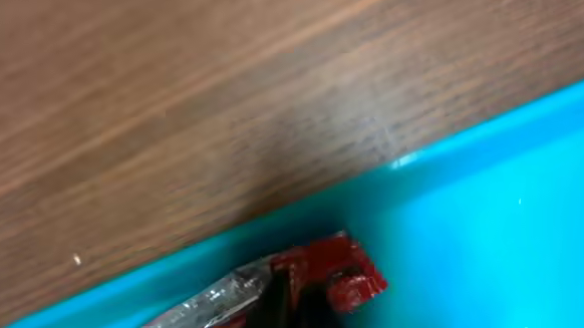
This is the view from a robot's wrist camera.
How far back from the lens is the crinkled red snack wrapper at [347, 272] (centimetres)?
9.8 cm

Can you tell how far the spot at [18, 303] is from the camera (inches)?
5.0 in

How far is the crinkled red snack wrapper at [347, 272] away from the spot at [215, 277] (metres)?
0.045 m

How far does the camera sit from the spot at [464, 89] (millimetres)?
113 mm

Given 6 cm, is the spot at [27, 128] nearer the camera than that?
no

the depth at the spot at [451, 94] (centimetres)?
11.3 cm

